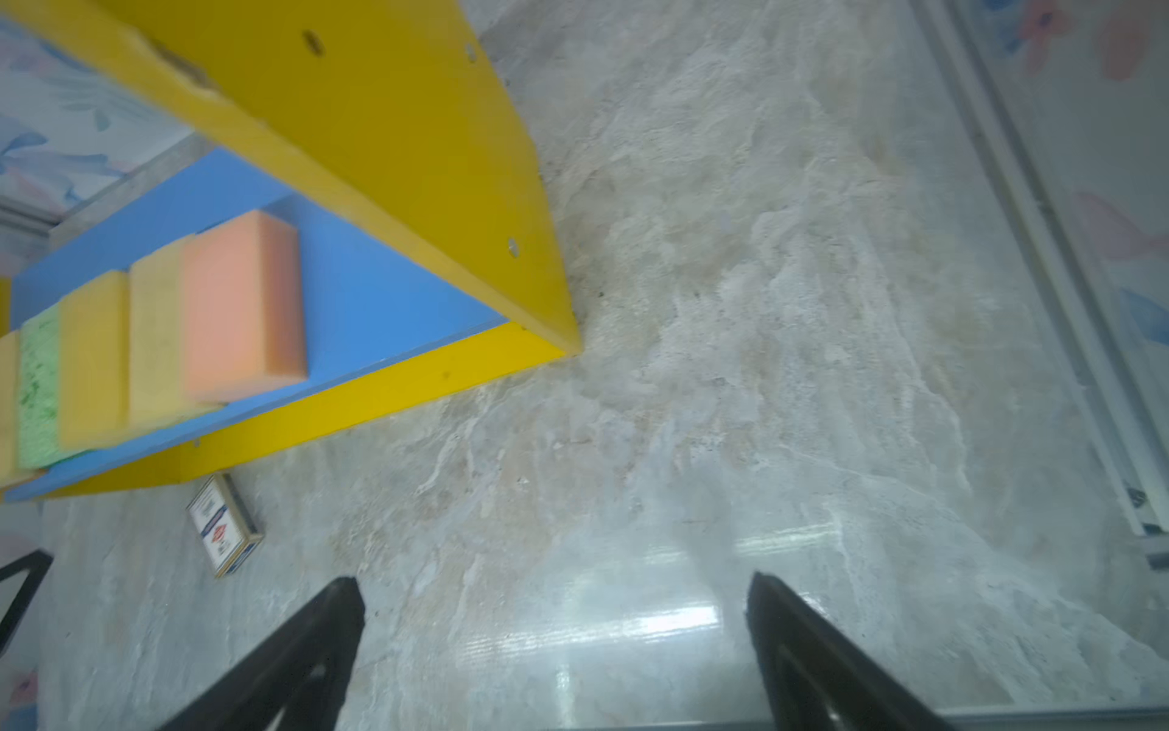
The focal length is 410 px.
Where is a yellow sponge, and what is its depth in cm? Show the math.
Pixel: (160, 404)
Endpoints: (148, 255), (176, 422)
Apparent size = √((176 - 148)² + (422 - 255)²) = 169 px
True size ≈ 11.7 cm
Distance from the camera = focal length × true size / apparent size = 410 × 11.7 / 169 = 28.4 cm
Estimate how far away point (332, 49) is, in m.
0.119
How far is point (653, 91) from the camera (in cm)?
36.4
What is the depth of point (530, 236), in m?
0.282
